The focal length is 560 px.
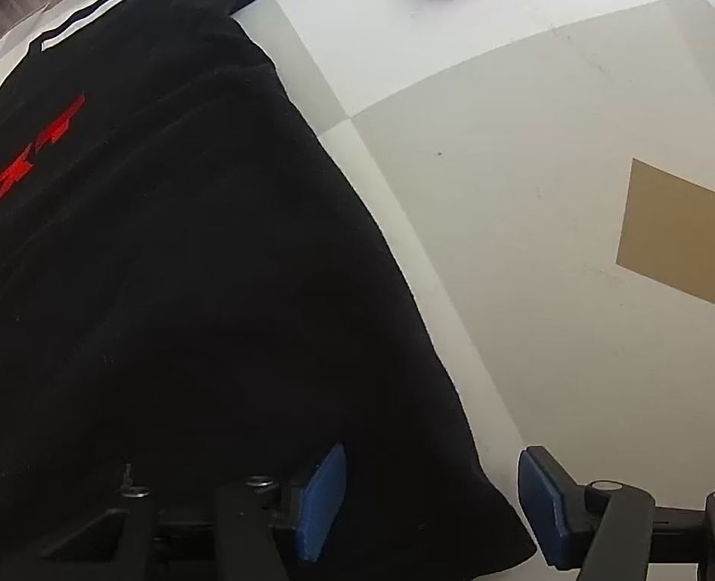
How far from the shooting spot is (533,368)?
148mm

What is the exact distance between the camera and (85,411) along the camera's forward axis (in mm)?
166

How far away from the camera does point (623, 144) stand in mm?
166

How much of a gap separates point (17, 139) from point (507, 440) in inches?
14.00

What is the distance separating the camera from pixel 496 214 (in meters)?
0.172

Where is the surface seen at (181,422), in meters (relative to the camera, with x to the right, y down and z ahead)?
(-0.051, 0.036, 0.151)

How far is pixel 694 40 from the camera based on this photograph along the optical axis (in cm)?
17.3

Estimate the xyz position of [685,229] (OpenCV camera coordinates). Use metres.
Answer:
(0.098, -0.020, 0.148)

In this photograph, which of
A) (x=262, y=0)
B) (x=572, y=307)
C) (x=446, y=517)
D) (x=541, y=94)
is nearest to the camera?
(x=446, y=517)

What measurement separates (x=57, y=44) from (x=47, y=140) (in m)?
0.137

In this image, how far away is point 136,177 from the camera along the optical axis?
0.708ft

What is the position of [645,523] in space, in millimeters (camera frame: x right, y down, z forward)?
(43, 35, 72)

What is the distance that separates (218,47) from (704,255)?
0.731 ft

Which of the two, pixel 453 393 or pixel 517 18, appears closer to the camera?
pixel 453 393

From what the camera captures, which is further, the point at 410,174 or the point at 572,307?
the point at 410,174

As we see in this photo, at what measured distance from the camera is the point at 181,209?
0.655ft

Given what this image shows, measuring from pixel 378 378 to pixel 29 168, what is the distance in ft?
0.862

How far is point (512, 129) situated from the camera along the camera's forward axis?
183 mm

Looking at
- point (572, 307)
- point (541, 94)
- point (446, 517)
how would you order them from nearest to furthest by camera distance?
point (446, 517) < point (572, 307) < point (541, 94)

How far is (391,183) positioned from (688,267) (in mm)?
101

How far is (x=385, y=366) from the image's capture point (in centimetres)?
14.2

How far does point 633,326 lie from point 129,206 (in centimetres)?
18.7
